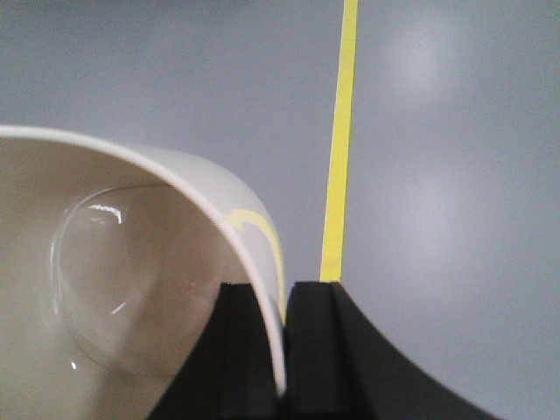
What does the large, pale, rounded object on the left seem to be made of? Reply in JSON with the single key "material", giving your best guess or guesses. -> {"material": "plastic or ceramic"}
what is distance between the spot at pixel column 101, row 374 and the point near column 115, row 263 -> Approximately 5 cm.
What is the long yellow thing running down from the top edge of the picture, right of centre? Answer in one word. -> Line
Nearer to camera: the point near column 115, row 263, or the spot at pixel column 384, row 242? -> The point near column 115, row 263.
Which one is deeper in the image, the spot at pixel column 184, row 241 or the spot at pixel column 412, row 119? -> The spot at pixel column 412, row 119.
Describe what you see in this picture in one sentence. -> A pale, shiny, open round container like a cup or bowl is close to the camera beside dark gripper fingers, above a smooth grey surface with a yellow line running across it.
